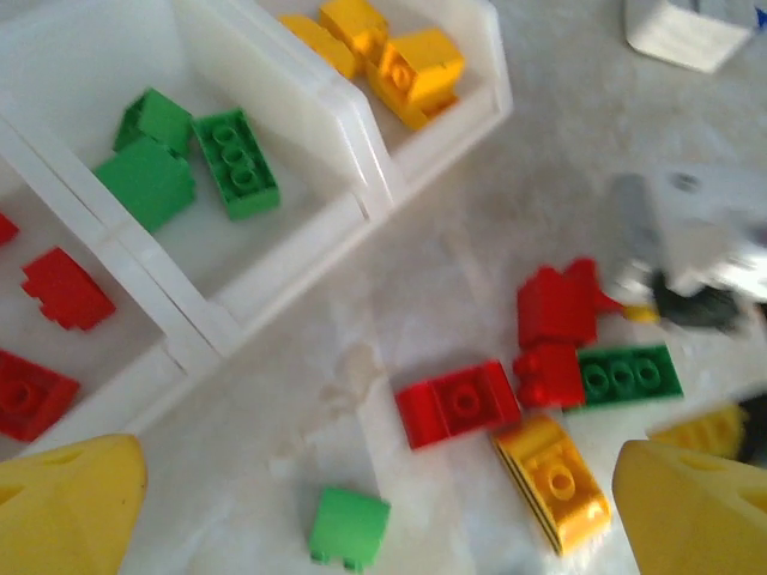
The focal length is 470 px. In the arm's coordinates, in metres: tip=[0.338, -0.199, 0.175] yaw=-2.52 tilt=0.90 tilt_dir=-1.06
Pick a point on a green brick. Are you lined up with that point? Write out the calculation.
Green brick: pixel (349, 524)
Where the gripper would land if lowered vertically: (337, 488)
Error right in the image ≈ 0.005 m
Error up in the image ≈ -0.015 m
Image right, in the arm's axes = (cos(yaw), sin(yaw)) = (cos(-2.52), sin(-2.52)) = (-0.813, -0.582)
Image up, in the arm's axes = (-sin(yaw), cos(yaw)) = (0.582, -0.813)
Move = error right × image right + error up × image up = 0.005 × (-0.813, -0.582) + (-0.015) × (0.582, -0.813) = (-0.013, 0.009) m
Target = tip + move = (0.338, -0.199) + (-0.013, 0.009) = (0.325, -0.190) m
Distance to move = √((-0.013)² + 0.009²) = 0.016 m
Lined up (within 0.02 m)? 0.016 < 0.02, so yes
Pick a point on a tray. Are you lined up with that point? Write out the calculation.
Tray: pixel (358, 198)
Where the gripper would land if lowered vertically: (337, 488)
Error right in the image ≈ 0.004 m
Error up in the image ≈ 0.143 m
Image right, in the arm's axes = (cos(yaw), sin(yaw)) = (cos(-2.52), sin(-2.52)) = (-0.813, -0.582)
Image up, in the arm's axes = (-sin(yaw), cos(yaw)) = (0.582, -0.813)
Move = error right × image right + error up × image up = 0.004 × (-0.813, -0.582) + 0.143 × (0.582, -0.813) = (0.080, -0.119) m
Target = tip + move = (0.338, -0.199) + (0.080, -0.119) = (0.418, -0.318) m
Distance to move = √(0.080² + (-0.119)²) = 0.143 m
Lined up (within 0.02 m)? 0.143 ≥ 0.02, so no
